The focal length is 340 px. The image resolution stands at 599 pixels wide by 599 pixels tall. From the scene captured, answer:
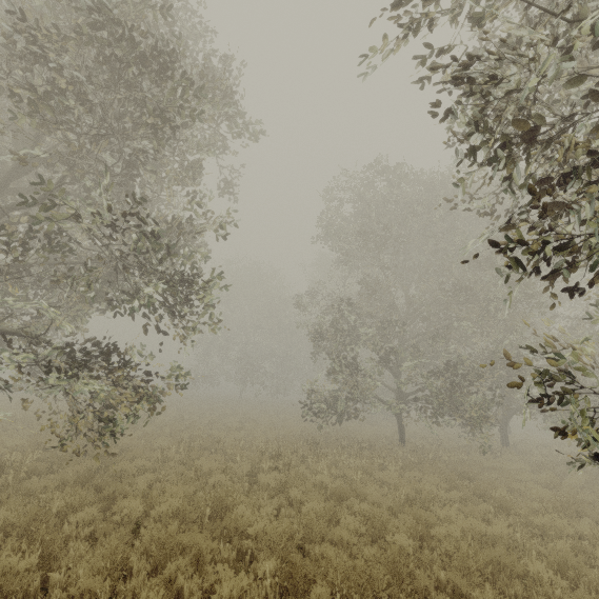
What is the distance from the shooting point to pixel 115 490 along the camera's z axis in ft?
25.0

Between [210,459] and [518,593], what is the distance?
8.28 metres

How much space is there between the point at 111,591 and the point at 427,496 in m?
7.37

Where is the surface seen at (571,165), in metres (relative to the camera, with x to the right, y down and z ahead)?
(3.60, -1.77, 4.63)

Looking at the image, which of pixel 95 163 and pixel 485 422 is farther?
pixel 485 422

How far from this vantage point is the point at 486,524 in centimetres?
830

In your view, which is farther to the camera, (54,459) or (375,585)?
(54,459)

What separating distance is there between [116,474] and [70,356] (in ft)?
12.7

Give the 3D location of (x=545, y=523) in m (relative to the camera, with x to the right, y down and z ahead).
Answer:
(5.45, 4.99, 7.62)

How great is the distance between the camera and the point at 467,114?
9.74 ft

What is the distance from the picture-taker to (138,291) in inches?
286

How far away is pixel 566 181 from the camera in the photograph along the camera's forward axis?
2.58m

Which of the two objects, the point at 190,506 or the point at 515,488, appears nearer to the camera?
the point at 190,506

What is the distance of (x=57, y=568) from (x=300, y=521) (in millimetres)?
4012

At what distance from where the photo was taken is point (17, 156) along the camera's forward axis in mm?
5702

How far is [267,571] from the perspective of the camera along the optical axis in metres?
4.66

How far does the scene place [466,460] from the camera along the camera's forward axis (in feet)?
48.0

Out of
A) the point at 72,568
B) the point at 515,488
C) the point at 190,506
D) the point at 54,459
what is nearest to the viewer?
the point at 72,568

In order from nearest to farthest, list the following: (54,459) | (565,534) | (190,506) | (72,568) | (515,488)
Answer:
1. (72,568)
2. (190,506)
3. (565,534)
4. (54,459)
5. (515,488)

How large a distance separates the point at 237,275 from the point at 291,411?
1660 centimetres

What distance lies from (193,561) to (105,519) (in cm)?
317

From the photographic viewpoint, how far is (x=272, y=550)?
6124 millimetres

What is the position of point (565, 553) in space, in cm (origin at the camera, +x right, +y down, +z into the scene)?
(460, 440, 595)
